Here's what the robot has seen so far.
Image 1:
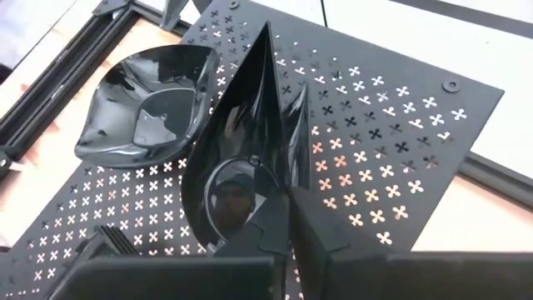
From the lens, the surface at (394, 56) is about 0.170 meters away.
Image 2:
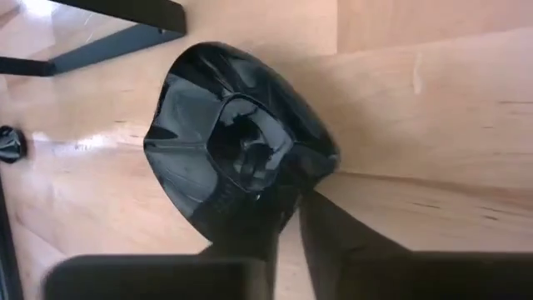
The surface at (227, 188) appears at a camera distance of 0.102 meters.
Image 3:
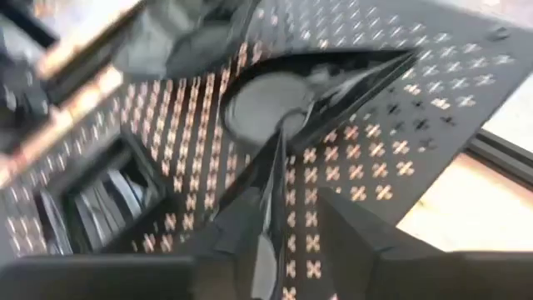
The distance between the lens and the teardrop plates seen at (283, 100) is 0.136 meters.
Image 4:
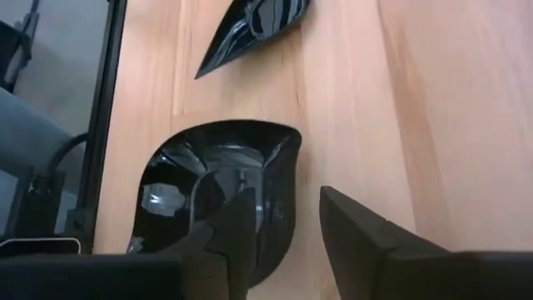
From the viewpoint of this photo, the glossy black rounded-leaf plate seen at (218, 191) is 0.131 meters away.
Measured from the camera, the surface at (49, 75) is 1.564 meters away.
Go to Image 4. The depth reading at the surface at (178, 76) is 0.192 meters.
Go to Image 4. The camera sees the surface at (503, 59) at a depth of 0.130 meters.
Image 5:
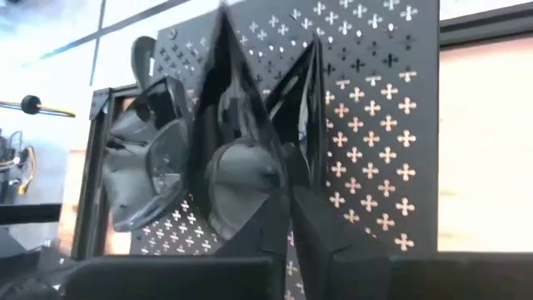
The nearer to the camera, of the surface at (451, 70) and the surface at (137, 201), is the surface at (137, 201).
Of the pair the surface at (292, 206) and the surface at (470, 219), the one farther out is the surface at (470, 219).
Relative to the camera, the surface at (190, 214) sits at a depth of 0.196 meters.
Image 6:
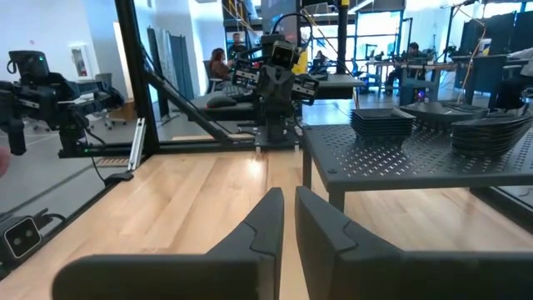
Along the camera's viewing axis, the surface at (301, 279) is 0.318 meters out.
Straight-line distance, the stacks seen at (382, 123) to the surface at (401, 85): 4.600 meters.
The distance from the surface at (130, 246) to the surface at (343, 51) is 1.384 meters.
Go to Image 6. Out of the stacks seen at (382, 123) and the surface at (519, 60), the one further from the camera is the surface at (519, 60).
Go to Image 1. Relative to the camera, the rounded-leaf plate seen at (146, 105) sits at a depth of 0.192 meters.
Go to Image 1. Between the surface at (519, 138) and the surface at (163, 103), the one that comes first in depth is the surface at (163, 103).
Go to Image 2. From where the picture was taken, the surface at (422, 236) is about 0.098 meters away.
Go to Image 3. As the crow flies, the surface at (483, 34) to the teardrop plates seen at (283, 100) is 0.120 meters.
